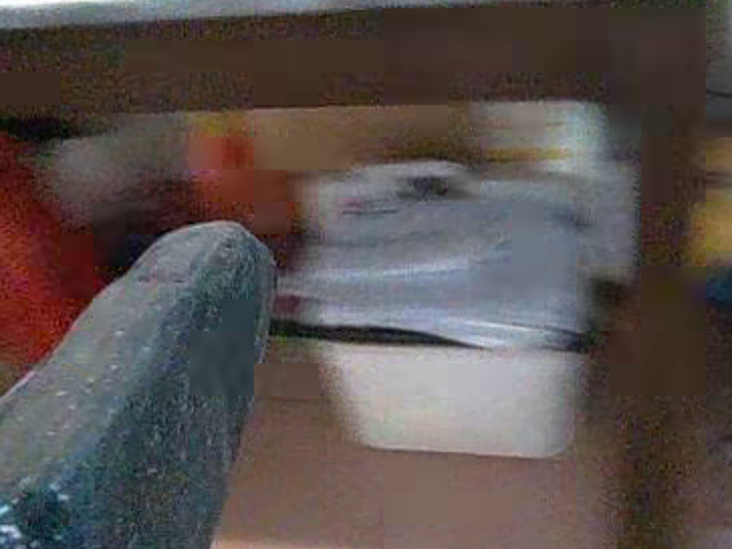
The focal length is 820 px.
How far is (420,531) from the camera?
0.96 m

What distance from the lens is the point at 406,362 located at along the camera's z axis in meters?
0.93

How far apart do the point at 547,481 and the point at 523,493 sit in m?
0.03

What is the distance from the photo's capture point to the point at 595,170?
1002 millimetres

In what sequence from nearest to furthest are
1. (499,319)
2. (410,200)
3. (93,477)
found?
(93,477)
(499,319)
(410,200)

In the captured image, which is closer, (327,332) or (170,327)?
(170,327)

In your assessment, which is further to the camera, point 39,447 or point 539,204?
point 539,204

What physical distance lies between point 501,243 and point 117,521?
88.9 centimetres

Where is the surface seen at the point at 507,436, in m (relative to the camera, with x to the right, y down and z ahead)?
(0.171, 0.195, 0.990)

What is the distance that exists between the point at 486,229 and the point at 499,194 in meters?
0.07

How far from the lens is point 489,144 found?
1.03 metres

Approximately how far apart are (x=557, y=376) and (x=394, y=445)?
258mm

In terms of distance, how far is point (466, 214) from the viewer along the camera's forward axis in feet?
3.21

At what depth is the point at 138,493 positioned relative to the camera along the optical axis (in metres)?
0.07

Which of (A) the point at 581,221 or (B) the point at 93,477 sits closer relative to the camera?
(B) the point at 93,477

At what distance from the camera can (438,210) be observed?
3.263ft

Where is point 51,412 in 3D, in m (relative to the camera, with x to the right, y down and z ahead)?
(-0.024, 0.010, 0.066)

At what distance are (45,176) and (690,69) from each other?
29.35 inches

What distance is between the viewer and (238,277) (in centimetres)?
9.1

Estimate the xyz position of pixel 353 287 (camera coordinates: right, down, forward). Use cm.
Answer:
(-1.2, 1.4, 93.0)

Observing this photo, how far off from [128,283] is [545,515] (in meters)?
0.93

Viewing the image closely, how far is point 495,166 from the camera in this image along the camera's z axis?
1.04 metres

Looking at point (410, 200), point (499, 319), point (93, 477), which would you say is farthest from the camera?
point (410, 200)
